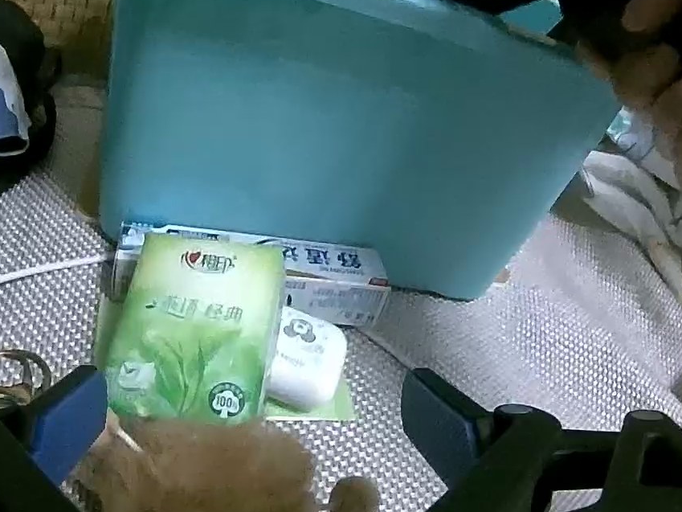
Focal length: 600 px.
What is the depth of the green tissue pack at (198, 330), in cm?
20.8
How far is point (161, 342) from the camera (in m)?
0.196
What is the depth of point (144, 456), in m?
0.154
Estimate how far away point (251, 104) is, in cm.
23.0
